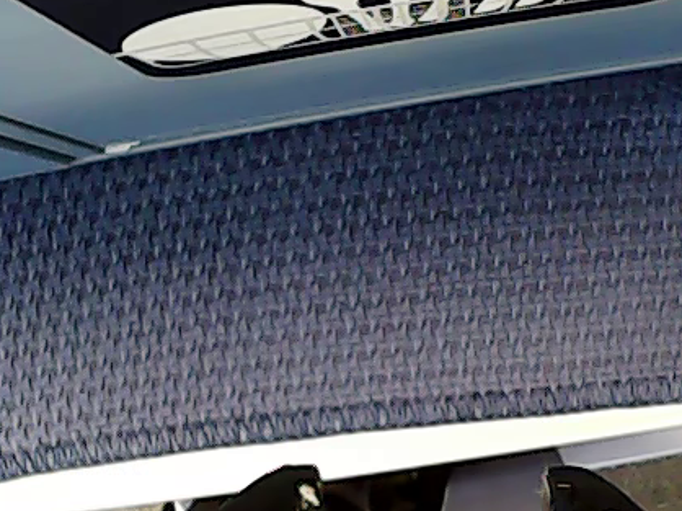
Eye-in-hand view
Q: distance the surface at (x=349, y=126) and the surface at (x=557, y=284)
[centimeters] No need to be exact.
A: Approximately 7 cm.
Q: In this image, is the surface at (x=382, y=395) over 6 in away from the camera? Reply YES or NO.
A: YES.
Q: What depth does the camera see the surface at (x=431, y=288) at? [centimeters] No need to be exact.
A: The camera is 29 cm from the surface at (x=431, y=288).
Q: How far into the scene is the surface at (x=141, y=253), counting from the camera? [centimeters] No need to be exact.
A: Roughly 30 cm.
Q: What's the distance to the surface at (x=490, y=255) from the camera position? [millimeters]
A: Its depth is about 291 mm.
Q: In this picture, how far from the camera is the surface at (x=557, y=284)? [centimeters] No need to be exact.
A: Approximately 29 cm.
